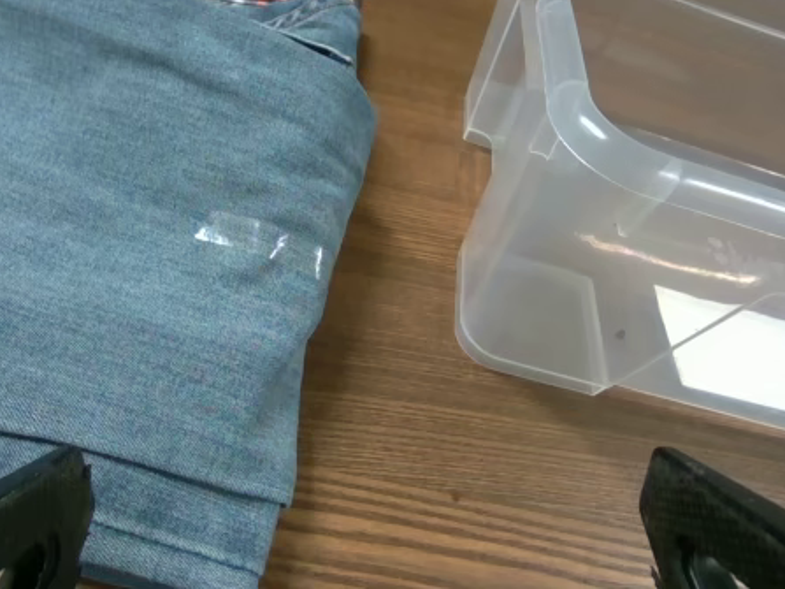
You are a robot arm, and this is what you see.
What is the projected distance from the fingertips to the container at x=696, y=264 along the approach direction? It's 106 mm.
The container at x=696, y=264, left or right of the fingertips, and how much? 112 mm right or so.
